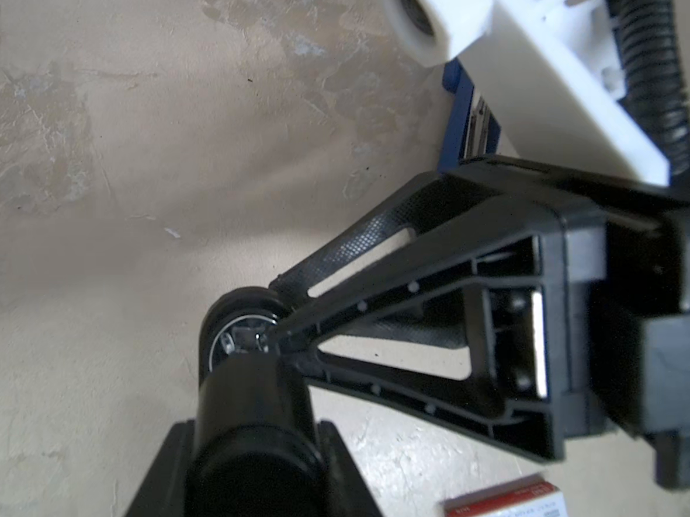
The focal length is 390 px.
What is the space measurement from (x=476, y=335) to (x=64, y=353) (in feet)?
0.616

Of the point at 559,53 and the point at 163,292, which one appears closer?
the point at 559,53

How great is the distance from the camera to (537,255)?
0.354 feet

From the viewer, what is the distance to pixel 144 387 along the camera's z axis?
193mm

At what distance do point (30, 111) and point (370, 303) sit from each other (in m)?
0.204

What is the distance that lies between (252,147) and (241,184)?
2.3cm

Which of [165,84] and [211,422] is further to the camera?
[165,84]

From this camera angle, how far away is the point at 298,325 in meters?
0.122

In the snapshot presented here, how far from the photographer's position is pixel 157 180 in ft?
0.660

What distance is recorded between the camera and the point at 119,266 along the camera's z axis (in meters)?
0.191

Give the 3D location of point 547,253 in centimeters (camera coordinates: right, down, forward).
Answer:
(4.6, -0.2, 10.7)

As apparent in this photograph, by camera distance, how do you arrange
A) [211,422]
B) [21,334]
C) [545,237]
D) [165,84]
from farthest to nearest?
1. [165,84]
2. [21,334]
3. [545,237]
4. [211,422]

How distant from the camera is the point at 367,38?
259 millimetres

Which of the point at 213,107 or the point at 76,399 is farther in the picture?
the point at 213,107

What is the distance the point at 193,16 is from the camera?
0.215 m

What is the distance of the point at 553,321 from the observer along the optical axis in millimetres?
113

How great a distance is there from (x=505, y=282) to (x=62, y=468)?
0.692 ft

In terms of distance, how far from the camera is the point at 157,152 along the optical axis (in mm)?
202

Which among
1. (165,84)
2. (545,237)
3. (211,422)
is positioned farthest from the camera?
(165,84)

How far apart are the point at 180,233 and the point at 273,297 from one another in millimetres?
98

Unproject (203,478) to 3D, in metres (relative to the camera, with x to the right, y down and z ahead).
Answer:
(-0.025, 0.035, 0.067)

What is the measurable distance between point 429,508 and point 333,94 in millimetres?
234

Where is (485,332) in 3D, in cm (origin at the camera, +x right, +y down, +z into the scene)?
(3.7, 1.8, 12.3)
